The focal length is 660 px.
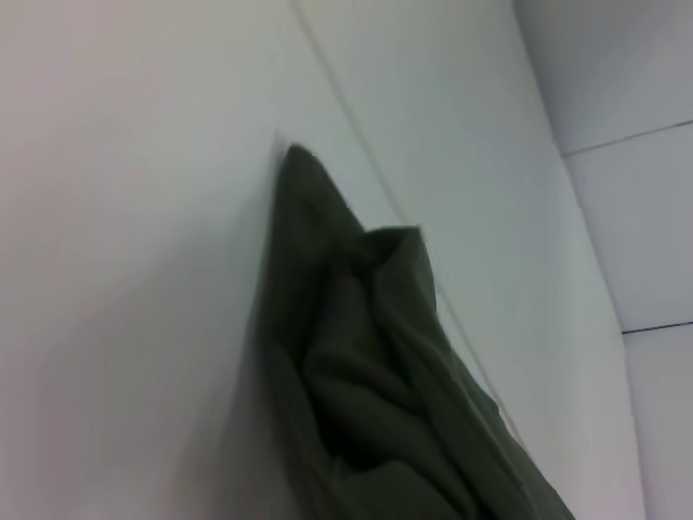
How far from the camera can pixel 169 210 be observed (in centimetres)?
19.6

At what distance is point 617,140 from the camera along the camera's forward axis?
0.926m

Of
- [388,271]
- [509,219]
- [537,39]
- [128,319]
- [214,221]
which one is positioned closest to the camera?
[128,319]

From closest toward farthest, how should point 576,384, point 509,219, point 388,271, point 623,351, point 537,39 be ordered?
point 388,271, point 509,219, point 576,384, point 537,39, point 623,351

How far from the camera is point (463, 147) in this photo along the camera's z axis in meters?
0.500

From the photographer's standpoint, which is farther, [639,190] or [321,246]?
[639,190]

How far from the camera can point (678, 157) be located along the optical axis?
0.925m

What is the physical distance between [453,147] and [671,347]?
82.8cm

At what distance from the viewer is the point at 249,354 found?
0.215m

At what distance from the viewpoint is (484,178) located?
0.538 m

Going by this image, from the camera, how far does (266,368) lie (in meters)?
0.221

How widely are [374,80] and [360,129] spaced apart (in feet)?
0.150

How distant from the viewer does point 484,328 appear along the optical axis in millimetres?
451

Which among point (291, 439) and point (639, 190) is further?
point (639, 190)

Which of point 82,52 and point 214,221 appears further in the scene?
point 214,221

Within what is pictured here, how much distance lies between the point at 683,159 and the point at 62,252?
95.1 centimetres

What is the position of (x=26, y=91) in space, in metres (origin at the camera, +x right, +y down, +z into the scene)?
(-0.075, -0.041, 0.159)

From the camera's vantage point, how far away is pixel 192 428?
185mm

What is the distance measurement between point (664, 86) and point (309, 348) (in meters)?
0.801

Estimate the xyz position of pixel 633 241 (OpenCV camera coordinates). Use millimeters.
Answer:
(458, -36, 1035)

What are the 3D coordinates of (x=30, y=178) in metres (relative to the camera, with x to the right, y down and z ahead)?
(-0.072, -0.020, 0.155)

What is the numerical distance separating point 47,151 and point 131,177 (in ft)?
0.088

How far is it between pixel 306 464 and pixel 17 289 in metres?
0.110
